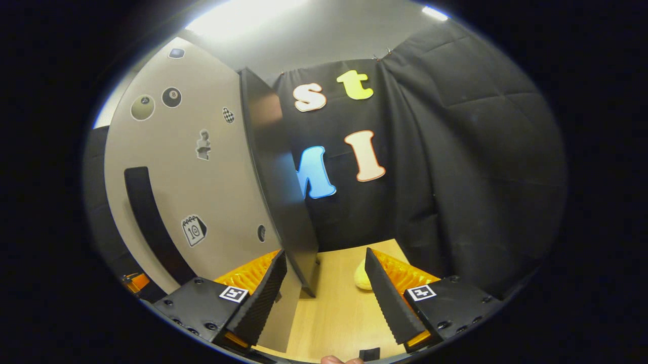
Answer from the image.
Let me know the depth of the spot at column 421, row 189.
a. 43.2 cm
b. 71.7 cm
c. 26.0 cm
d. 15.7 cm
b.
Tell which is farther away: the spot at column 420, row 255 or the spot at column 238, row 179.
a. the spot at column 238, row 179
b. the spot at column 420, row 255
b.
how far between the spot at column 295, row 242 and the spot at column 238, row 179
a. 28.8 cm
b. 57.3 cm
a.
